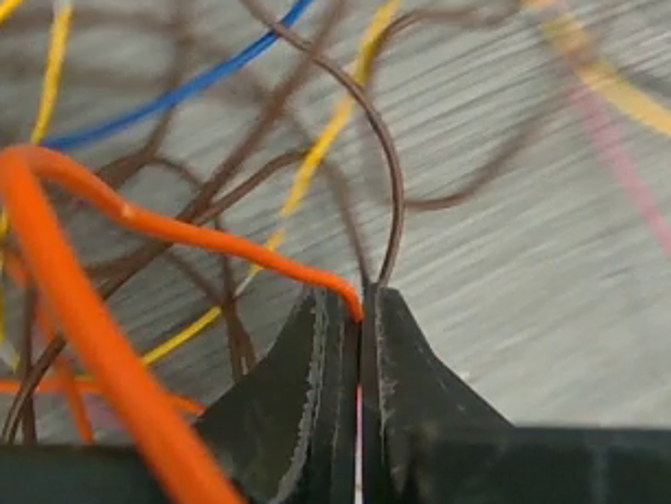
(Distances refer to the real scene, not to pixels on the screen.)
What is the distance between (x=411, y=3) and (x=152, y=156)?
62mm

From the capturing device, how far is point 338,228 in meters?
0.171

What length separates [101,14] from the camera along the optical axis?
0.501 feet

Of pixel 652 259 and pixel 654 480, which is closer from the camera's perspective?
pixel 654 480

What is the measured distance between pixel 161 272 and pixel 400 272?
0.048 m

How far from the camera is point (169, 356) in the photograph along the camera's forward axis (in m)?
0.160

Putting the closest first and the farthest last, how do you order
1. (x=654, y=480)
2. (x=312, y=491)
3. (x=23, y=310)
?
(x=654, y=480) → (x=312, y=491) → (x=23, y=310)

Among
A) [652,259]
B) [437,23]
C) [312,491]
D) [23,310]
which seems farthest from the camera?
[652,259]

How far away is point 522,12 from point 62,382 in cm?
12.0

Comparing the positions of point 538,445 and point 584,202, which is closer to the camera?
point 538,445

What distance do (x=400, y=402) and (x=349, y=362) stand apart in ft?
0.085

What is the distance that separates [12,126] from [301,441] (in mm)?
94

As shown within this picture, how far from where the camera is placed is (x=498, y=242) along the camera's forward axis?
0.605ft

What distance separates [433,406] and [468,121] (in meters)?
0.101

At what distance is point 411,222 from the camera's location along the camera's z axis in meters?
0.177

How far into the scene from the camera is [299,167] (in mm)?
168

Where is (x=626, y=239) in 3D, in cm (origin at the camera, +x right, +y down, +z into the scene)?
(6.7, -0.3, 19.7)

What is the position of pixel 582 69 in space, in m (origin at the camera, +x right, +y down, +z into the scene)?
(0.056, -0.041, 0.190)

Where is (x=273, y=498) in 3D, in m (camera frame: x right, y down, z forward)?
(-0.003, 0.012, 0.043)

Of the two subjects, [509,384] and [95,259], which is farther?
[509,384]

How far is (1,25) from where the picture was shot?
5.79 inches

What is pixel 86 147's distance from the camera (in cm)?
15.3

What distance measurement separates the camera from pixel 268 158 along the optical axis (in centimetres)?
16.5
